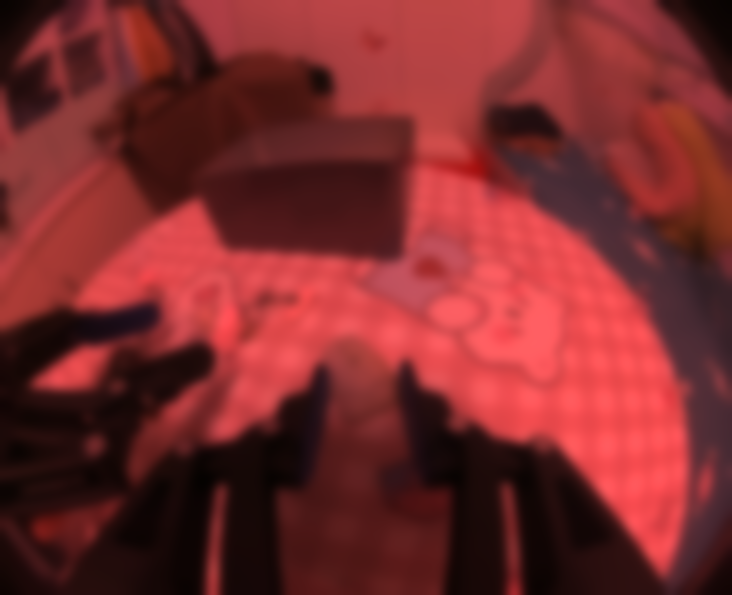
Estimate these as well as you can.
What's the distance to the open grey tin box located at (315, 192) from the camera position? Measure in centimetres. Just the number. 14.8
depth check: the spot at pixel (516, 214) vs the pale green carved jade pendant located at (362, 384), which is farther spot at pixel (516, 214)
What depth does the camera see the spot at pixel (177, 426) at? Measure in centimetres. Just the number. 12.1
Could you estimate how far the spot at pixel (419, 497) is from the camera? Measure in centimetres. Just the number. 9.4
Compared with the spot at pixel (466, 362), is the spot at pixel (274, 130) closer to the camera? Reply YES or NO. NO
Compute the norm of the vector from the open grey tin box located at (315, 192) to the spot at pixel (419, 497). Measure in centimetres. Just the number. 15.9
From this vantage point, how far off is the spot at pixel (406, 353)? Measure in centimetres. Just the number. 13.7
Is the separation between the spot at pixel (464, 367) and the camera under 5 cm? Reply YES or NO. NO
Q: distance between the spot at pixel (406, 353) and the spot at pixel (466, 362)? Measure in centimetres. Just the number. 3.1
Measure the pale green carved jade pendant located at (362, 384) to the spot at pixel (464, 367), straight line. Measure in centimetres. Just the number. 5.1
